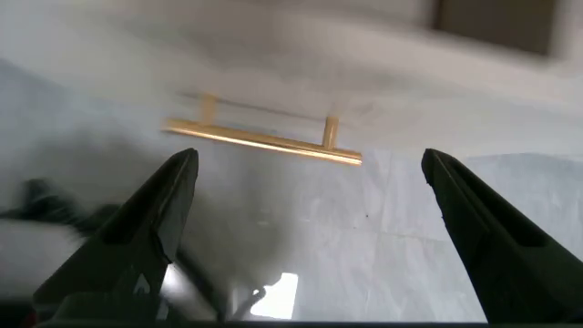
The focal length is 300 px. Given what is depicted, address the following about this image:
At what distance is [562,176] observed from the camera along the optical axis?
694mm
